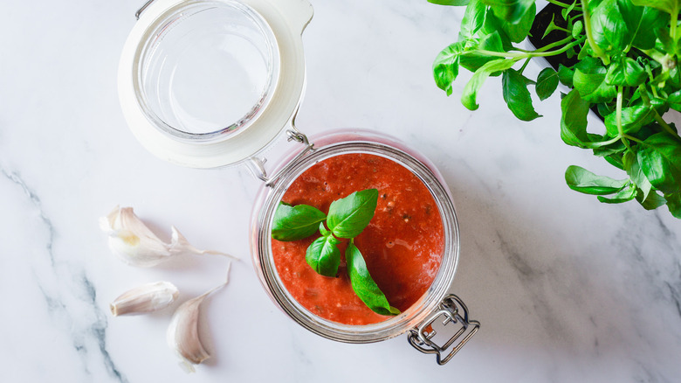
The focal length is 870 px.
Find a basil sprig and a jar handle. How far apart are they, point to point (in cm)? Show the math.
Basil sprig: pixel (327, 244), depth ~ 35.2 cm
Jar handle: pixel (449, 316), depth ~ 38.2 cm
Difference in the image plane ~ 6.2 cm
Depth difference = 38.2 - 35.2 = 3.0 cm
Total distance = sqrt(difference in the image plane**2 + depth difference**2) = sqrt(6.2**2 + 3.0**2) = 6.9 cm
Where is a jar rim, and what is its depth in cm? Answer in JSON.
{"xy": [333, 326], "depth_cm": 37.3}
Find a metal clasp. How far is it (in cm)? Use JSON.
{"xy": [260, 162], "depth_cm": 38.0}
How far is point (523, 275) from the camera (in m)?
0.425
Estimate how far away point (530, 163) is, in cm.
42.4
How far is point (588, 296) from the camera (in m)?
0.427
